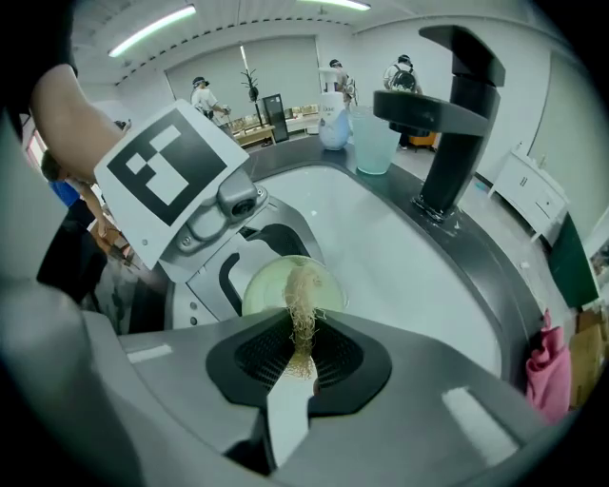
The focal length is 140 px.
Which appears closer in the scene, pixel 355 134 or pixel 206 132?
pixel 206 132

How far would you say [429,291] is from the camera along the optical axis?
0.384ft

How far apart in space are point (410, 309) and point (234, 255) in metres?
0.172

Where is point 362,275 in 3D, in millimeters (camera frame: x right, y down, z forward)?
(67, 43, 156)

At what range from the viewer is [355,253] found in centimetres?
17.7

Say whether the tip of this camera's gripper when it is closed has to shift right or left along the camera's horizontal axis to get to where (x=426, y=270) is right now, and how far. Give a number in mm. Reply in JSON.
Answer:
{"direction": "right", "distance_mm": 144}

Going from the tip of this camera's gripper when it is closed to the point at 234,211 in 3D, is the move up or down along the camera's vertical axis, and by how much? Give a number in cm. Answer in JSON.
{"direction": "up", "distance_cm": 7.2}

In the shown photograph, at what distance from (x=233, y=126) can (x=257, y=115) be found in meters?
0.662

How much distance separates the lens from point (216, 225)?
0.092 m

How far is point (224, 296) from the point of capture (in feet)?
0.332

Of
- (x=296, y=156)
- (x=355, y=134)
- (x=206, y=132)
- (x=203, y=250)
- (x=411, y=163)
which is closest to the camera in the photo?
(x=206, y=132)

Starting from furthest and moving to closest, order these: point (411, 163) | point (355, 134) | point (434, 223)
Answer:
1. point (411, 163)
2. point (355, 134)
3. point (434, 223)

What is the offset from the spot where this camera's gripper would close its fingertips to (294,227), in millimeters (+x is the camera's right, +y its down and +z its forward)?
(-3, -64, 38)

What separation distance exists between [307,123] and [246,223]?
421.1 centimetres

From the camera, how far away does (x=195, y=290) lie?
0.298ft

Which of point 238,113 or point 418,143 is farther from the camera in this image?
point 238,113

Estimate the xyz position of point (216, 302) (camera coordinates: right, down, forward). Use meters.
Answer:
(-0.069, 0.051, 0.097)

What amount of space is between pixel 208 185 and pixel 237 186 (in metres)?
0.019

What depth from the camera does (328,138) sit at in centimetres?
28.3

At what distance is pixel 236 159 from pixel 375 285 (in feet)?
0.562

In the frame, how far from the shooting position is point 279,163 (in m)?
0.306

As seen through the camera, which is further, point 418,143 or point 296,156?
point 418,143

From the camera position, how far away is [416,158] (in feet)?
6.001

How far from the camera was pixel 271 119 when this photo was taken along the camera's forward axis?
260.6 cm

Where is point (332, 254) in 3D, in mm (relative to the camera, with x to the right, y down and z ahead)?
(38, 21, 188)

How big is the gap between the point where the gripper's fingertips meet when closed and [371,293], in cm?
8.5

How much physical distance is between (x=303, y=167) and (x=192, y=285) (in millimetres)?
292
